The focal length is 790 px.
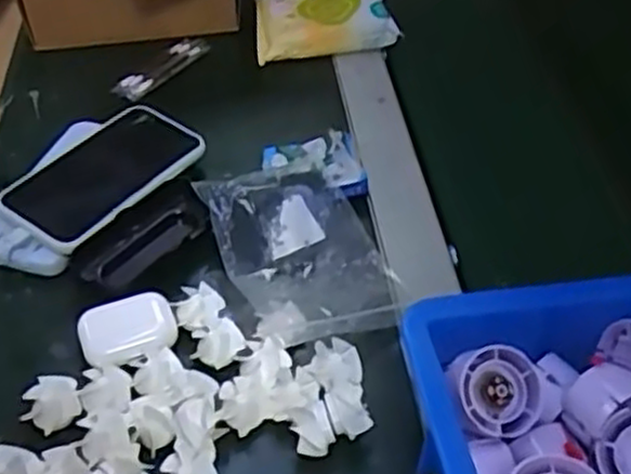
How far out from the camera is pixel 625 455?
402 millimetres

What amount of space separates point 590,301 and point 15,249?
37.5cm

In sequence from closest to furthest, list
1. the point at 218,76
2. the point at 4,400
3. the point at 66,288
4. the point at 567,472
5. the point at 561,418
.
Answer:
the point at 567,472 < the point at 561,418 < the point at 4,400 < the point at 66,288 < the point at 218,76

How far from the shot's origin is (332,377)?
0.475 meters

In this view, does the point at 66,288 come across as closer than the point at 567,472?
No

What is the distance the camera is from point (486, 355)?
418mm

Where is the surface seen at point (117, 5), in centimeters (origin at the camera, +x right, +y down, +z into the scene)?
(-18.0, -21.0, 70.3)

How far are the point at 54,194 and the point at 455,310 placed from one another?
0.305 metres

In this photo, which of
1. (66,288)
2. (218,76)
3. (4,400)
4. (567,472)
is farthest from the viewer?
(218,76)

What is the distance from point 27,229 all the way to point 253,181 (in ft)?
0.528

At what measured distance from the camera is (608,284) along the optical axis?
456mm

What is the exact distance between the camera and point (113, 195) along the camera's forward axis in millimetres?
566

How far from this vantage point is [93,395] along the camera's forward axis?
0.465 meters

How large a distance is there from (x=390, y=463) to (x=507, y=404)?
79 mm

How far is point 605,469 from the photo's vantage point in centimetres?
40.7

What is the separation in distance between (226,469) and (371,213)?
0.229 meters

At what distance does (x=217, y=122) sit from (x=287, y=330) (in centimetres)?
26.9

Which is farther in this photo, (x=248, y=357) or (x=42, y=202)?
(x=42, y=202)

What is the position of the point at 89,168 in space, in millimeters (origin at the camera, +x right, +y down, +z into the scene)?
(-172, -52, 593)

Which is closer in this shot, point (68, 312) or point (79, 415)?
point (79, 415)

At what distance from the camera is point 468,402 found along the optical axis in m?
0.412

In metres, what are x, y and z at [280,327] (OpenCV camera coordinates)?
(-0.022, 0.056, 0.495)

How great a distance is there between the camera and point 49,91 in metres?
0.714
